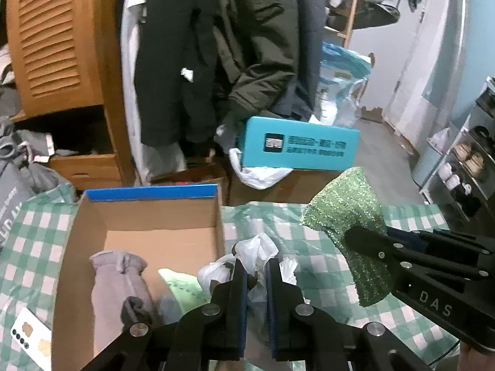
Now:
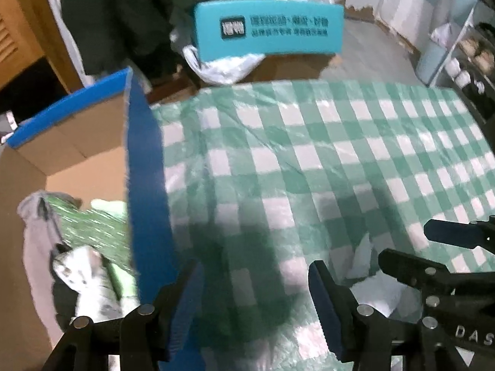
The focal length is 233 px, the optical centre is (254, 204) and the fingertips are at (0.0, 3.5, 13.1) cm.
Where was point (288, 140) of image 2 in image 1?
[307, 251]
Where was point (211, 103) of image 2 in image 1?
[258, 215]
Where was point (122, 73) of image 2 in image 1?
[211, 184]
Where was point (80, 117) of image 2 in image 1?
[163, 202]
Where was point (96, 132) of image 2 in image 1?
[171, 215]
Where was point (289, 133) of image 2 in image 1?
[309, 246]
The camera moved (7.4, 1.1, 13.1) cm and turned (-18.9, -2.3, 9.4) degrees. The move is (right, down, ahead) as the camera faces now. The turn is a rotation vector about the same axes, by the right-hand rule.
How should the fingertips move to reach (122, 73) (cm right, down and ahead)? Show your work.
Match in image 1: (211, 184)
Lens distortion: too large to triangulate
Estimated depth ~ 18.6 cm
Right of the camera ~ -13.8 cm
Down from the camera ~ -13.6 cm
Offset = (right, down, depth) - fingertips = (-13.8, -13.6, 18.6) - (0.0, 3.5, 13.1) = (-13.8, -17.1, 5.5) cm
Is that point where the fingertips would close? no
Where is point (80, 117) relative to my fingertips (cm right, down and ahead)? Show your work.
Match in image 1: (163, 202)
Lens distortion: too large to triangulate
Estimated depth ~ 20.9 cm
Right of the camera ~ -21.0 cm
Down from the camera ~ -10.5 cm
Offset = (right, down, depth) - fingertips = (-21.0, -10.5, 20.9) - (0.0, 3.5, 13.1) = (-21.0, -14.0, 7.8) cm
Is that point where the fingertips would close? no
